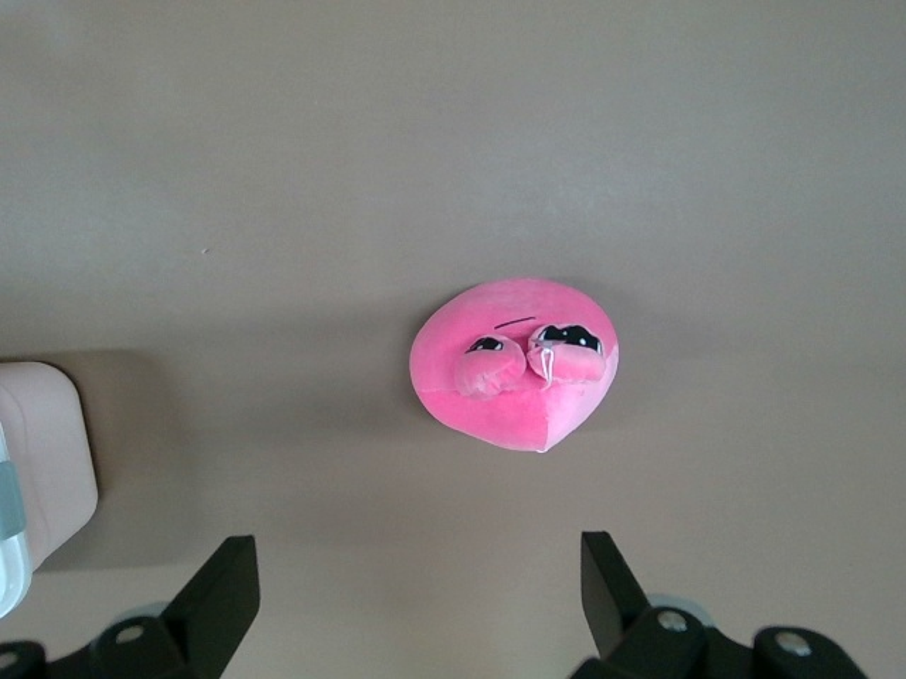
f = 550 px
<question>gripper has to go left to reach the plush? True or false?</question>
<answer>False</answer>
<question>Which direction and how far sideways to align the fingertips with the bulging black eye at (x=486, y=345)? A rough figure will do.</question>
<answer>Right by 0.03 m</answer>
<question>Looking at the wrist camera feed, what's the up/down separation between the plush and the gripper's pointing line? A rough figure will do.</question>
<answer>Up by 0.02 m</answer>
<question>Project the fingertip-to-bulging black eye at (x=486, y=345) vector onto the approach axis: how long is it? A rough figure will do.</question>
<answer>0.24 m</answer>
<question>After going 0.4 m forward, am I still short of the plush? True or false?</question>
<answer>False</answer>
